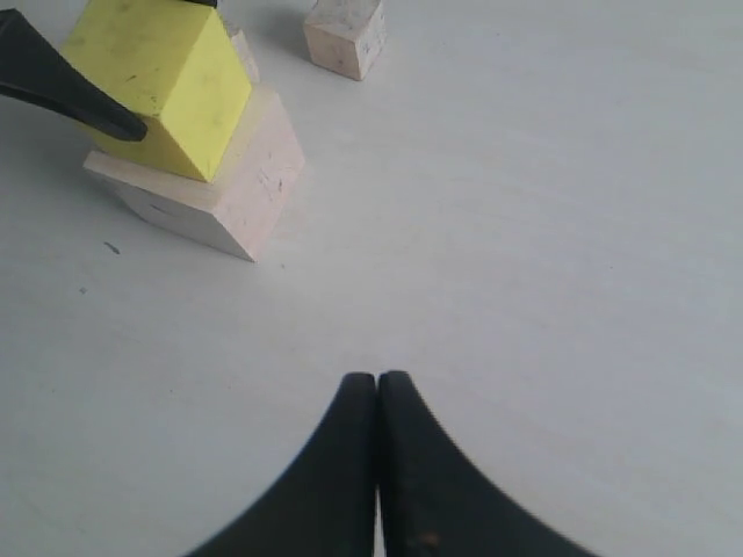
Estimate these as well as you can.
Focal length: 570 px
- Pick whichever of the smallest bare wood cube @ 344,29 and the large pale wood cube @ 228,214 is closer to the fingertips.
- The large pale wood cube
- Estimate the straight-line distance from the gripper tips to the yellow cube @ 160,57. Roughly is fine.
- About 20 centimetres
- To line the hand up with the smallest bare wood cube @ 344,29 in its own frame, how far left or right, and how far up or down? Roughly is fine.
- 1 centimetre to the left, 8 centimetres up
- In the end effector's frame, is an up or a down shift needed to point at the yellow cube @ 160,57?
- Up
